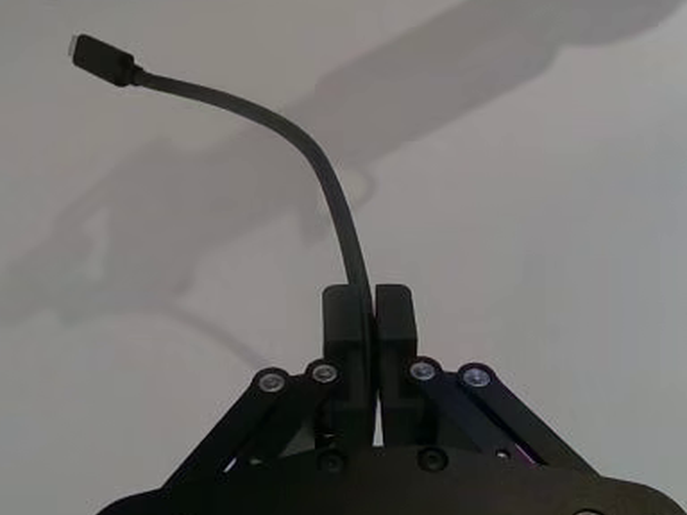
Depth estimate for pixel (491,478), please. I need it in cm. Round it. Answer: About 12cm.
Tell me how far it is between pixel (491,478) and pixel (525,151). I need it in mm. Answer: About 240mm apart.
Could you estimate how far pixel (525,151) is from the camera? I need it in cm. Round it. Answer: Approximately 33cm.
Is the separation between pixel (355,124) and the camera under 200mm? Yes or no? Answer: No.
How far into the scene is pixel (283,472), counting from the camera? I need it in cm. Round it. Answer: 12cm from the camera.
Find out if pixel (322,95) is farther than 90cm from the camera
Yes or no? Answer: No.
